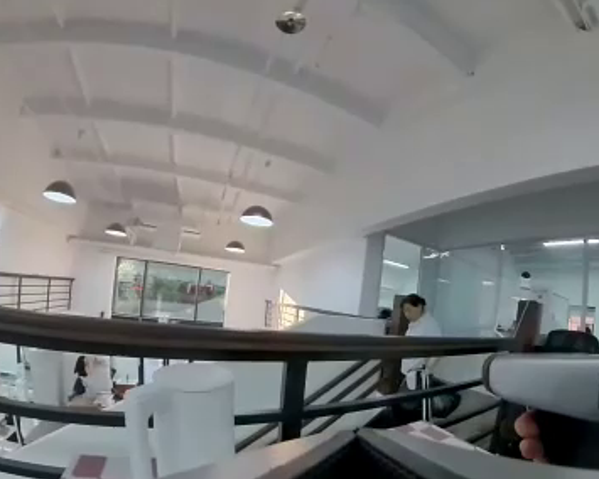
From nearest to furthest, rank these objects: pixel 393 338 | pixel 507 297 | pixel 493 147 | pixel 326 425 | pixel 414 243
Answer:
pixel 393 338 → pixel 493 147 → pixel 326 425 → pixel 507 297 → pixel 414 243

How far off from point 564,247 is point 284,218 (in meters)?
5.741

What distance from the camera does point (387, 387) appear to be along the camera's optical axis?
89.79 inches

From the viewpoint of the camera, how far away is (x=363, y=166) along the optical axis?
3.667 m

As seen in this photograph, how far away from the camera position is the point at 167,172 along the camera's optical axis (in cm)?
511.1

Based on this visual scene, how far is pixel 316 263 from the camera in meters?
5.019

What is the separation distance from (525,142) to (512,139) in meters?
0.130

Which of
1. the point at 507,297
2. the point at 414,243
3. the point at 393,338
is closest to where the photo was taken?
the point at 393,338

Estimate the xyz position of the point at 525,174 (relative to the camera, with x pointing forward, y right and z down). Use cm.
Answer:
(143.7, 157.2, -57.0)

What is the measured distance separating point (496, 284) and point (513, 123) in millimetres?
2619

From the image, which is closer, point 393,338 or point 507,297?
point 393,338

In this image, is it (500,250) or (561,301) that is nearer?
(561,301)

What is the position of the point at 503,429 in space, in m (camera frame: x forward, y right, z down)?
(0.677, 0.874, 0.794)

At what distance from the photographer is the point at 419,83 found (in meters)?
2.691

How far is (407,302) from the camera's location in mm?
2416

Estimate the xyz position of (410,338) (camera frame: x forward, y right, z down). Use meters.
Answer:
(0.771, 0.379, 0.332)

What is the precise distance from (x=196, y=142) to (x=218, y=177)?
3.221 ft

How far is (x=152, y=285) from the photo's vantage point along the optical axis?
5964 mm

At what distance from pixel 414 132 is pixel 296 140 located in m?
2.143

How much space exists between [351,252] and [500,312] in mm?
2522

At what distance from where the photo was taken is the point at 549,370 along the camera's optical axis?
0.071m

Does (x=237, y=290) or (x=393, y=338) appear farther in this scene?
(x=237, y=290)

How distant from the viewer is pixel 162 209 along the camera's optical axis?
6.436m
